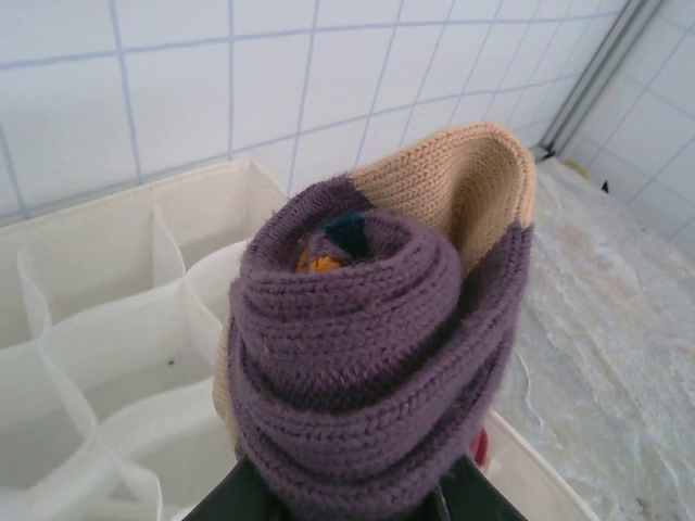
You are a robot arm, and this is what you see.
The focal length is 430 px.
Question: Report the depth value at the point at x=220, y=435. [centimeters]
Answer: 28.1 centimeters.

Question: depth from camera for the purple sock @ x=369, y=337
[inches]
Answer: 2.3 inches.

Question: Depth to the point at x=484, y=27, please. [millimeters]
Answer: 396 millimeters.

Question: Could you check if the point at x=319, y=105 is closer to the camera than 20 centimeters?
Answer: No.

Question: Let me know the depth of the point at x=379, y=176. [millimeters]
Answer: 81 millimeters.

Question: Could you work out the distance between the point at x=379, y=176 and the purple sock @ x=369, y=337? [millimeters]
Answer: 34 millimeters.

